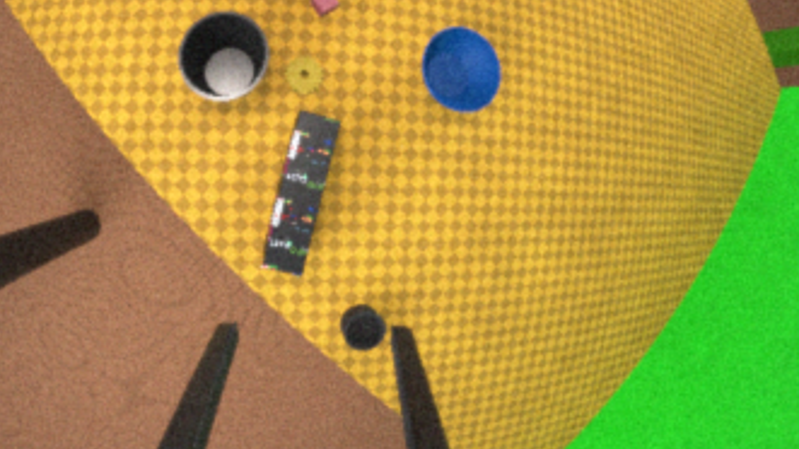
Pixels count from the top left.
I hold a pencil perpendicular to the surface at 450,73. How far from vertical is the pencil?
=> 0 degrees.
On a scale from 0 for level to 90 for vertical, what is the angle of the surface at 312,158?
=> 0 degrees.
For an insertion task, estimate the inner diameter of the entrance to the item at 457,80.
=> 8.8 centimetres.
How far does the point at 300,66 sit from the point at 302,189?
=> 12.7 centimetres.
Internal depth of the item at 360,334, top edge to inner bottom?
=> 2.3 centimetres.
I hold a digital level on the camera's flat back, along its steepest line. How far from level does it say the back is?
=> 20 degrees.
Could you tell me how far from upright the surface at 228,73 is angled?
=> 90 degrees.
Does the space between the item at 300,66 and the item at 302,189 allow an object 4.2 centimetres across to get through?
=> No.
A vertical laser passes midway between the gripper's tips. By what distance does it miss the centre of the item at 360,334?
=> 16.1 centimetres.
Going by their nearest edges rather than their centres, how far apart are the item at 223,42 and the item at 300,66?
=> 2.6 centimetres.
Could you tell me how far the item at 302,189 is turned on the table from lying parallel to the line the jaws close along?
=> 76 degrees.
